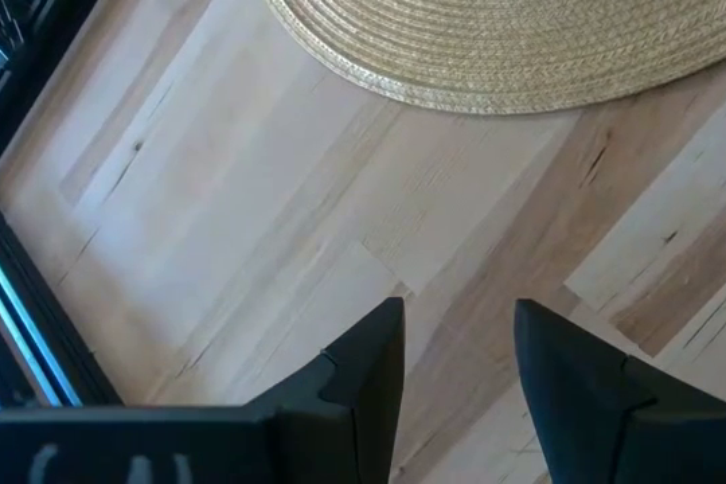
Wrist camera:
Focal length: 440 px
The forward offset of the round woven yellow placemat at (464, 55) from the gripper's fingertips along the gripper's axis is 12.4 centimetres.
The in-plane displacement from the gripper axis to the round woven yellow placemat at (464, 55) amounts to 0.7 centimetres to the right and 7.0 centimetres up.
